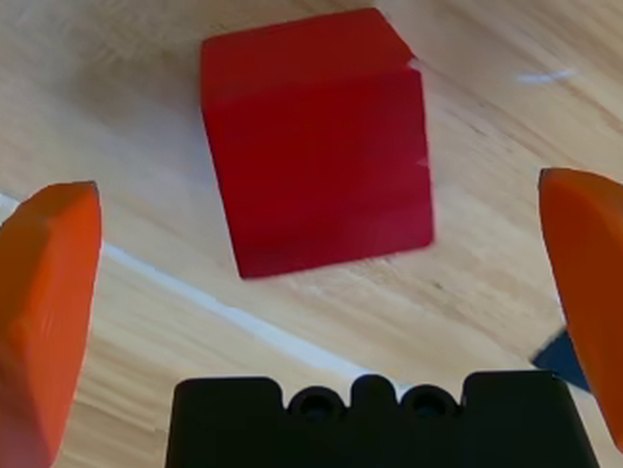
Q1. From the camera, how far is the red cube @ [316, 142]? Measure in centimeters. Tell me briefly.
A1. Seen from the camera, the red cube @ [316, 142] lies at a depth of 13.6 cm.

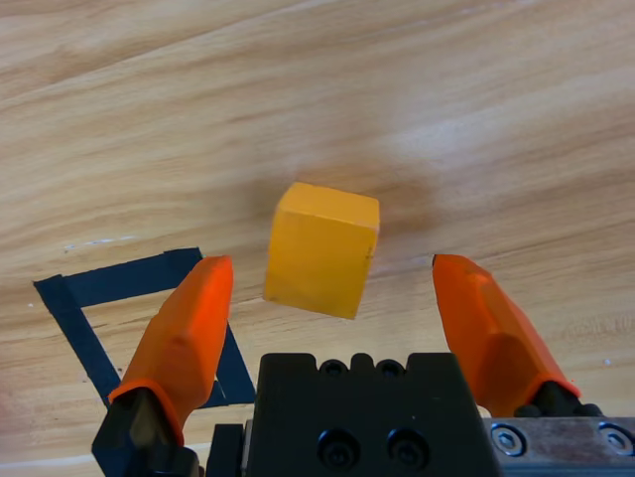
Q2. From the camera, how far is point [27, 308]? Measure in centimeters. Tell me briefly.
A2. Seen from the camera, point [27, 308] lies at a depth of 22.1 cm.

